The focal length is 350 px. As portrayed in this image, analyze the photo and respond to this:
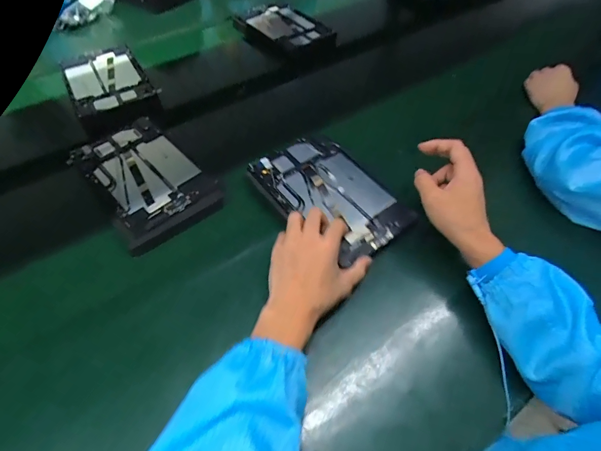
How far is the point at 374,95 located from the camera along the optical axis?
0.963 meters

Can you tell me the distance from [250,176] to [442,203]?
28.4 centimetres

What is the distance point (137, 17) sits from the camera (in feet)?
3.472

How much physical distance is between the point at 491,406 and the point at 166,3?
122.2cm

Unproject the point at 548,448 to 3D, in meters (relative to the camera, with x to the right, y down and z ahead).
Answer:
(0.218, 0.196, 0.311)

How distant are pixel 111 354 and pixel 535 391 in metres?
0.513

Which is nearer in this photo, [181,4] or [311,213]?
[311,213]

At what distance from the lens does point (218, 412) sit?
0.980 ft

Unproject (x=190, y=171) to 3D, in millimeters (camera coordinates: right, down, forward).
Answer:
(-179, -88, 576)

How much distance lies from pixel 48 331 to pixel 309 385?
0.333 meters

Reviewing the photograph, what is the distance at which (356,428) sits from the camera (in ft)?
1.286

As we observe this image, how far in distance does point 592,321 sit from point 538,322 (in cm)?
5.1

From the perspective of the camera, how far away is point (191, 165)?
586 millimetres

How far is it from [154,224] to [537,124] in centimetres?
63.3

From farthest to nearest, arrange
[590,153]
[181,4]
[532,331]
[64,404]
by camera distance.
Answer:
[181,4]
[590,153]
[64,404]
[532,331]

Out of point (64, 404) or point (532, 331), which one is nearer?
point (532, 331)

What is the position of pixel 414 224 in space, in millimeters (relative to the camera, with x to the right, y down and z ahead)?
(165, -2, 510)

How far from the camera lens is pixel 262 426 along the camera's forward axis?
30.2cm

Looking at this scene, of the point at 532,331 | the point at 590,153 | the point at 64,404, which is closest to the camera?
the point at 532,331

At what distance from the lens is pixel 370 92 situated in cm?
96.2

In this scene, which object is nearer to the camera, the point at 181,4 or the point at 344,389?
the point at 344,389

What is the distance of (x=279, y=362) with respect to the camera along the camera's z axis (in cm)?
33.7

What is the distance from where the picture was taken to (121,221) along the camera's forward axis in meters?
0.516
